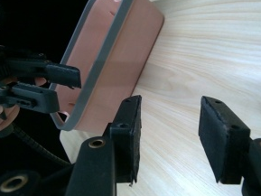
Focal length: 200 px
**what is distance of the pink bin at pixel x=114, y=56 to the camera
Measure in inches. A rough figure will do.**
Looks like 12 inches.

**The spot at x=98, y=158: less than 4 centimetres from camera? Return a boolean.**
false

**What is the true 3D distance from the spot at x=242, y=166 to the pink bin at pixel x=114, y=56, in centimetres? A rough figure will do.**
About 26 centimetres apart.

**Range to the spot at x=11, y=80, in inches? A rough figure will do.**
It's 10 inches away.

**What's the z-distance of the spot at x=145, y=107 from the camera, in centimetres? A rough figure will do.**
The spot at x=145, y=107 sits about 31 centimetres away.

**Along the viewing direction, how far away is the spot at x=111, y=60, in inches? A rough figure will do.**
About 12 inches.

